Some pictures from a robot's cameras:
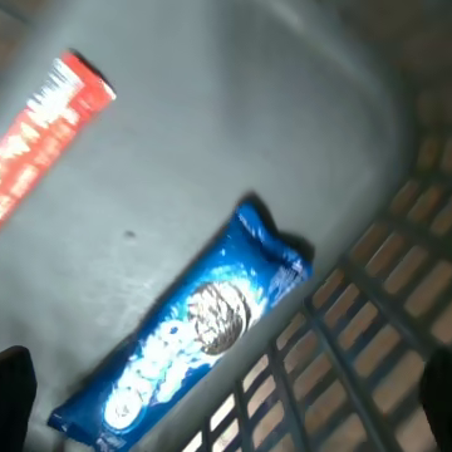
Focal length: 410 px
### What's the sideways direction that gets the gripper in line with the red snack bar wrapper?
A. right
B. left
B

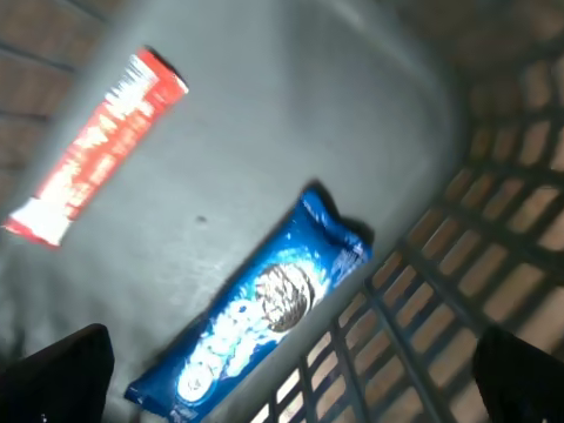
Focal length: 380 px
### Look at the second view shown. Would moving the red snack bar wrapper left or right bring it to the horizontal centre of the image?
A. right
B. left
A

